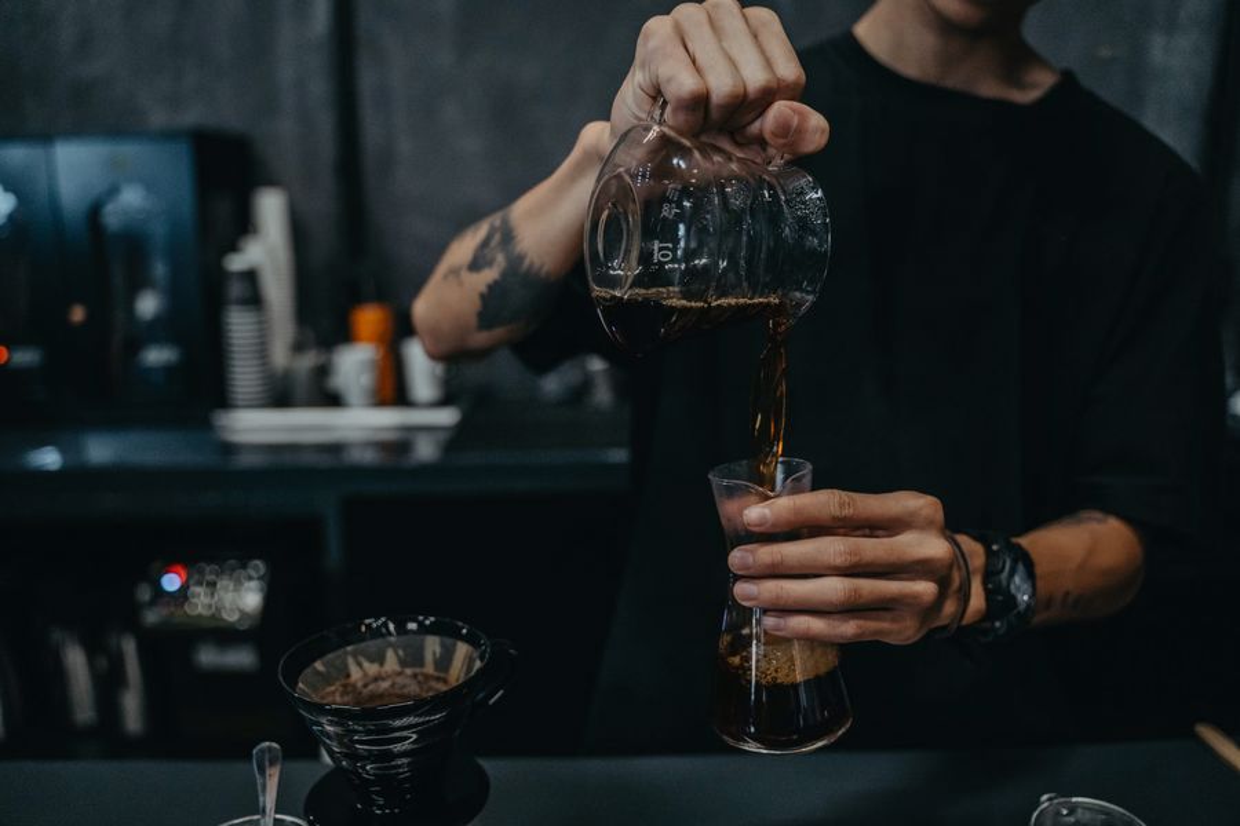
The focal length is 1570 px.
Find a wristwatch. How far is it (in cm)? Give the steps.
Position in the image: (1005, 588)
Edge pixels: (1005, 534), (1005, 639)
Apparent size = 639 - 534 = 105 px
True size ~ 6.7 cm
Distance = focal length * true size / apparent size = 1570 * 6.7 / 105 = 100.2 cm
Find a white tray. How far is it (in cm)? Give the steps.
Position in the image: (327, 423)
Edge pixels: (211, 423), (459, 420)
Apparent size = sqrt((459 - 211)**2 + (423 - 420)**2) = 248 px
True size ~ 28.1 cm
Distance = focal length * true size / apparent size = 1570 * 28.1 / 248 = 177.9 cm
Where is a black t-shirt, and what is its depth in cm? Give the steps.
Position in the image: (937, 382)
Edge pixels: (623, 745), (1147, 134)
Apparent size = sqrt((1147 - 623)**2 + (745 - 134)**2) = 805 px
True size ~ 60.6 cm
Distance = focal length * true size / apparent size = 1570 * 60.6 / 805 = 118.2 cm
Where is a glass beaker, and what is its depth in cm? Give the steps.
Position in the image: (765, 660)
Edge pixels: (746, 461), (784, 750)
Apparent size = sqrt((784 - 746)**2 + (750 - 461)**2) = 291 px
True size ~ 16.5 cm
Distance = focal length * true size / apparent size = 1570 * 16.5 / 291 = 89.0 cm
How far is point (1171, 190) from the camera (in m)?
1.17
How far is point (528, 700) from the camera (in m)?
1.69
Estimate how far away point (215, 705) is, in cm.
167.5
